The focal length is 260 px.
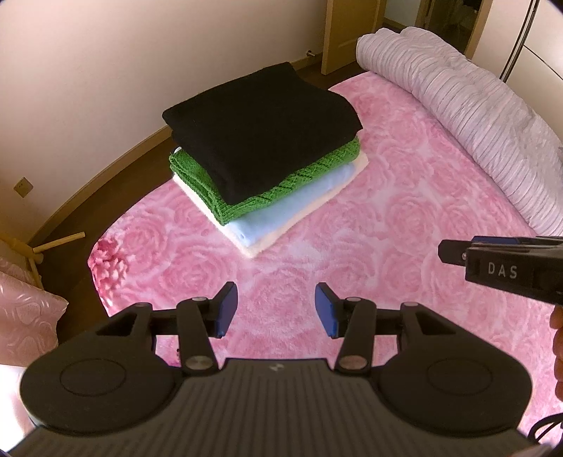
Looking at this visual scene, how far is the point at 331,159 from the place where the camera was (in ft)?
1.306

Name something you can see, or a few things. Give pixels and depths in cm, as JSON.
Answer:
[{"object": "black garment", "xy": [260, 130], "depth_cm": 34.3}, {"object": "green knit", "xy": [267, 197], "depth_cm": 36.2}, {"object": "pink rose bedspread", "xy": [405, 218], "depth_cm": 48.3}]

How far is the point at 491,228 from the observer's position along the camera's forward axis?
0.462 meters

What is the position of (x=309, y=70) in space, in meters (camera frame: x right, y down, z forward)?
(0.211, -1.026, 1.523)

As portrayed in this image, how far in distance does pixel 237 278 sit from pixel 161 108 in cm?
110.5

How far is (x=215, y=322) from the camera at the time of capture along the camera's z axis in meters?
0.097

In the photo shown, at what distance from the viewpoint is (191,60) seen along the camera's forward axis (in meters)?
1.035

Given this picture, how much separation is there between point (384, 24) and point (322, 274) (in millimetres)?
2954

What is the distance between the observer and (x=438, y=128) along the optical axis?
590mm

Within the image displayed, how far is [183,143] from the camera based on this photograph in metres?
0.356

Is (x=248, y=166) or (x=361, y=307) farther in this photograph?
(x=248, y=166)

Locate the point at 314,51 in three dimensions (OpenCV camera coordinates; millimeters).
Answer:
(248, -1174, 1485)

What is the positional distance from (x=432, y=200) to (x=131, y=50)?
1.189m

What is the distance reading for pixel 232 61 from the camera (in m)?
1.197

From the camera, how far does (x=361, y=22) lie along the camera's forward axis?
4.316 feet

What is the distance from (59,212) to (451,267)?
1573 mm

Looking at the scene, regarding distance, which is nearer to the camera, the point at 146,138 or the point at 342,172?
the point at 342,172

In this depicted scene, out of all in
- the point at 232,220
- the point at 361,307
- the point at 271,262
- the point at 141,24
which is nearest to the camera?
the point at 361,307
